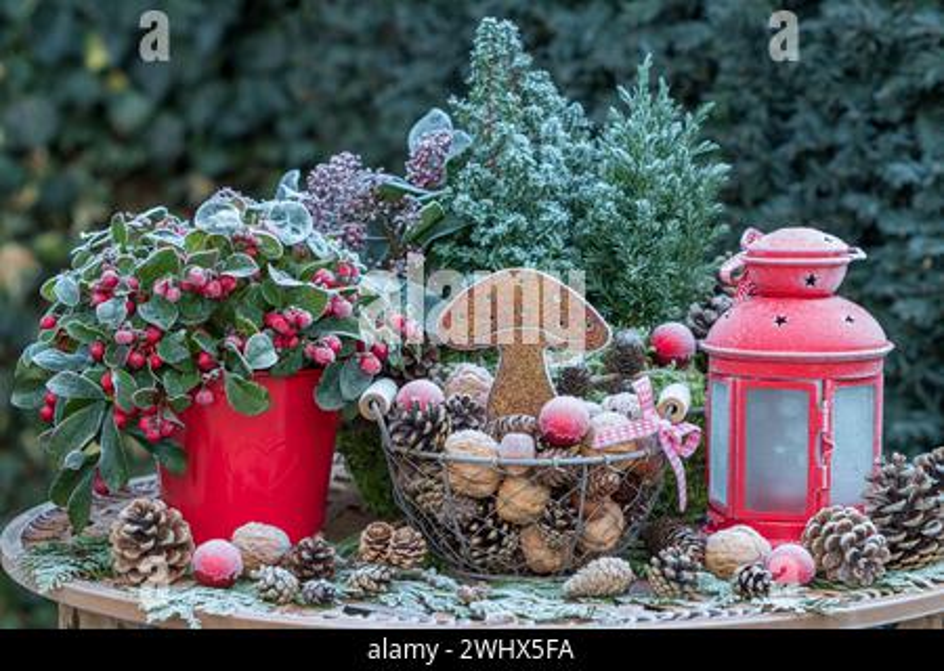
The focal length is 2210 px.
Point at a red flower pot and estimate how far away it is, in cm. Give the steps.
Location: (256, 462)
Endpoints: (181, 510), (334, 412)
Size in the image = sqrt((334 - 181)^2 + (510 - 412)^2) = 182 px
Physical size ≈ 12.7 cm
Depth = focal length * physical size / size in the image = 2210 * 12.7 / 182 = 154.2 cm
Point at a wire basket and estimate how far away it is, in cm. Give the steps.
Location: (525, 506)
Endpoints: (397, 504), (651, 508)
Size in the image = sqrt((651 - 397)^2 + (508 - 504)^2) = 254 px
Physical size ≈ 17.1 cm
Depth = focal length * physical size / size in the image = 2210 * 17.1 / 254 = 148.8 cm
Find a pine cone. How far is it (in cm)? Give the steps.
Location: (149, 544)
Endpoints: (143, 500), (156, 583)
Size in the image = sqrt((156 - 143)^2 + (583 - 500)^2) = 84 px
Physical size ≈ 5.7 cm
Depth = focal length * physical size / size in the image = 2210 * 5.7 / 84 = 150.0 cm
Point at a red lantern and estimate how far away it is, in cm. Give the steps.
Location: (789, 384)
Endpoints: (781, 539), (802, 229)
Size in the image = sqrt((802 - 781)^2 + (539 - 229)^2) = 311 px
Physical size ≈ 21.4 cm
Depth = focal length * physical size / size in the image = 2210 * 21.4 / 311 = 152.1 cm
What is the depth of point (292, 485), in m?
1.556
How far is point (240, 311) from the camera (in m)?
1.516
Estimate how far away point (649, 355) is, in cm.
164.8
